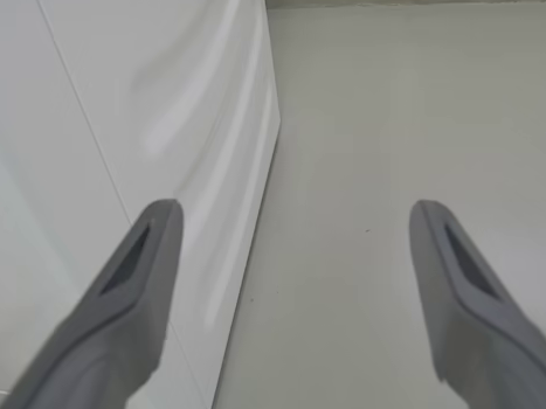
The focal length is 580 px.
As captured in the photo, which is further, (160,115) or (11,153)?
(160,115)

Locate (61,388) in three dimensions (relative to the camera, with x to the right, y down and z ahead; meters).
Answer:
(-0.026, 0.022, 0.070)

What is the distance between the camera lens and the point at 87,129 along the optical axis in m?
0.286

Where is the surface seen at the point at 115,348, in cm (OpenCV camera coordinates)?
(-2.1, 2.0, 7.9)

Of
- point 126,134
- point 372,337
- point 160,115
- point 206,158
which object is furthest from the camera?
point 372,337

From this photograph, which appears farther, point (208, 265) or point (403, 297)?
point (403, 297)

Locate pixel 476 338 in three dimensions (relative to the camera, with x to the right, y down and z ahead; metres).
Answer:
(0.028, 0.019, 0.081)

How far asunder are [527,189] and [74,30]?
22.74 inches

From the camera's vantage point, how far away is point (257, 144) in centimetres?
66.8

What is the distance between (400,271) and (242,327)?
178 millimetres

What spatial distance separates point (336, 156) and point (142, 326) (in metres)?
0.691

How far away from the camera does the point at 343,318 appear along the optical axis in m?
0.588

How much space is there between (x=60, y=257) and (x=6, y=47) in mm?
104

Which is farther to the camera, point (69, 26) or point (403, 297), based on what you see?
point (403, 297)

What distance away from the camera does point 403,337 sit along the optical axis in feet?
1.851

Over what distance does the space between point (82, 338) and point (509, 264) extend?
0.600 m

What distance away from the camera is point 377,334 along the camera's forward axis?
0.569 meters

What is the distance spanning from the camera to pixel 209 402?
1.670 feet

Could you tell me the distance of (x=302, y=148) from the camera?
77.6cm

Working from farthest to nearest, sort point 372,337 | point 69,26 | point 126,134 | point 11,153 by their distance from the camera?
point 372,337 > point 126,134 > point 69,26 > point 11,153

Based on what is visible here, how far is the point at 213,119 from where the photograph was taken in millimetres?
494

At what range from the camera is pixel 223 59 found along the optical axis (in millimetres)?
515

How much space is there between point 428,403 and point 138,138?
35.1cm
